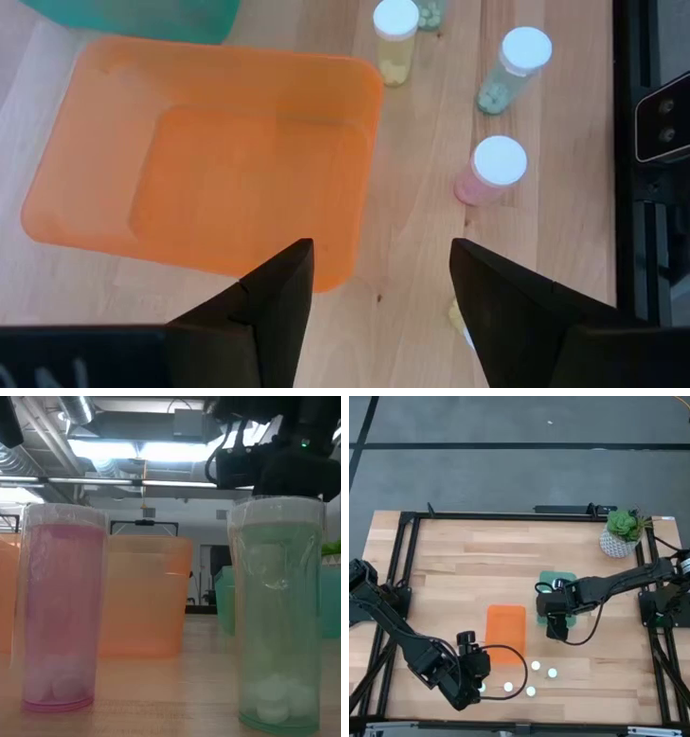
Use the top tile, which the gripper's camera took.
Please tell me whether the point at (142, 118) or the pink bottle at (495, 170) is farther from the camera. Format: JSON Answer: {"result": "point at (142, 118)"}
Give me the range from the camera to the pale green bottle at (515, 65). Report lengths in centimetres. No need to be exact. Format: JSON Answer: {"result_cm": 19}
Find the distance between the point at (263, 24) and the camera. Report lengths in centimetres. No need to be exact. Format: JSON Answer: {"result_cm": 28}
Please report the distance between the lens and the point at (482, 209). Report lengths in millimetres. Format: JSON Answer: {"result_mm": 235}
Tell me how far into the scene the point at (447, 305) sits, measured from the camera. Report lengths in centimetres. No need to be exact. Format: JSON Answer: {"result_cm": 22}
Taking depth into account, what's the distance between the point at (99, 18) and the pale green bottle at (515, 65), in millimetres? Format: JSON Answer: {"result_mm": 317}
